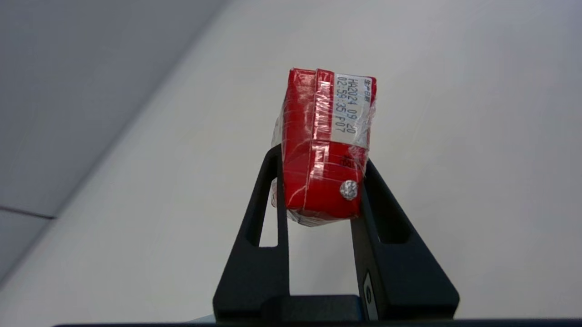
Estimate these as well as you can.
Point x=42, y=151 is 0.065 m above the tabletop.
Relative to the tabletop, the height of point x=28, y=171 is 0.061 m.
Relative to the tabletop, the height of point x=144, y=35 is 0.062 m.
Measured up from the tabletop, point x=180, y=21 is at 0.036 m.
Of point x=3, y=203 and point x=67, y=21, point x=67, y=21 is higher.
